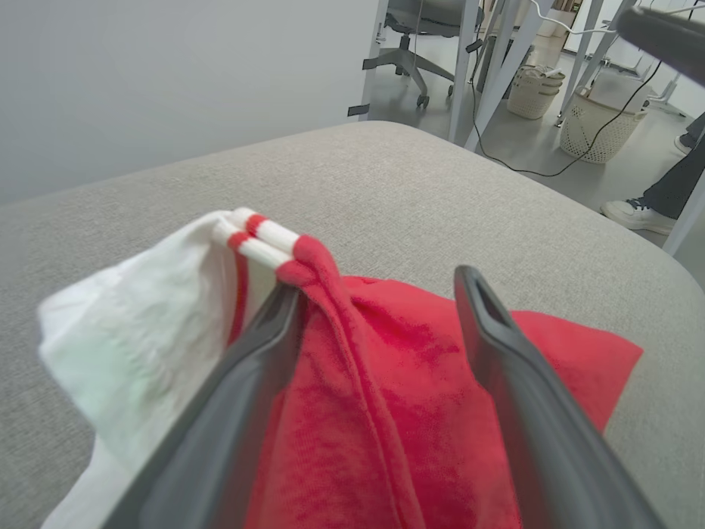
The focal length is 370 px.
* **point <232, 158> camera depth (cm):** 35.5
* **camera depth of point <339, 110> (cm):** 75.6
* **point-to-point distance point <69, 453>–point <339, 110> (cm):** 73.4
